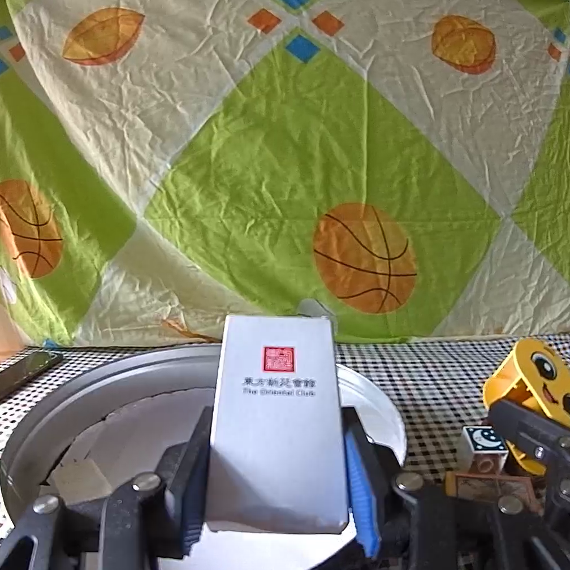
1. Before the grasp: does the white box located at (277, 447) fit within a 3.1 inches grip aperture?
yes
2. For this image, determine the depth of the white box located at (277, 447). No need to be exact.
about 4 inches
